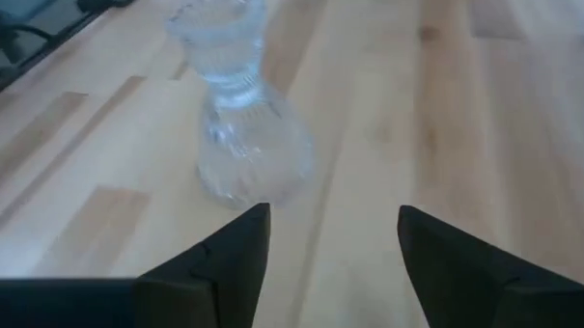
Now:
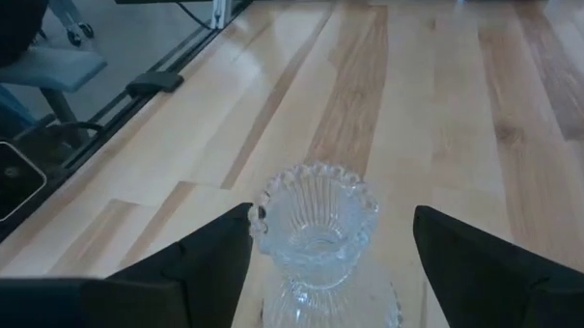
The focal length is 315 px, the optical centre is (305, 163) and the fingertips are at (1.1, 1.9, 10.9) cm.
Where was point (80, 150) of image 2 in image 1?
[32, 54]
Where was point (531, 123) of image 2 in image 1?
[450, 26]
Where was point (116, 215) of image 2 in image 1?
[67, 105]
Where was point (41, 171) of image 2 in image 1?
out of view
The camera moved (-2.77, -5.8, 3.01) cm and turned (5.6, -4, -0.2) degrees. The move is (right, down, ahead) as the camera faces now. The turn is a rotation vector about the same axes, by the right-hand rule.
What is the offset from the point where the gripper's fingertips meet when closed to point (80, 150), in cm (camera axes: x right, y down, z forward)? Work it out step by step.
Match in image 1: (32, 54)
Lens distortion: small
With the camera's turn undone = (32, 54) rotated by (-5.6, 4, 0.2) degrees = (75, 91)
Shift in y = 91 - 150 = -59 px
Pixels from centre = 91 - 163 = -72 px
Depth = (focal length * move down - pixels from centre * move ahead) / shift = (315 * (-5.8) - (-72) * 3.01) / (-59) = (-1827 - (-216.72)) / (-59) = -1610.28 / (-59) = 27.3 cm
Right of the camera ≈ -19.7 cm
Down from the camera ≈ -1.1 cm
Offset = (right, down, depth) - fingertips = (-19.7, -1.1, 27.3) - (1.1, 1.9, 10.9) = (-20.8, -3.0, 16.4) cm
If I closed now, would that point be between the fingertips? no
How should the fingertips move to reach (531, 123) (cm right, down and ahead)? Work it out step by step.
Match in image 1: (450, 26)
Lens distortion: small
With the camera's turn undone = (450, 26) rotated by (-5.6, 4, 0.2) degrees = (472, 58)
Shift in y = 58 - 123 = -65 px
Pixels from centre = 58 - 163 = -105 px
Depth = (focal length * move down - pixels from centre * move ahead) / shift = (315 * (-5.8) - (-105) * 3.01) / (-65) = (-1827 - (-316.05)) / (-65) = -1510.95 / (-65) = 23.2 cm
Right of the camera ≈ 16.8 cm
Down from the camera ≈ -3.0 cm
Offset = (right, down, depth) - fingertips = (16.8, -3.0, 23.2) - (1.1, 1.9, 10.9) = (15.7, -4.9, 12.3) cm
If I closed now, would that point be between the fingertips? no
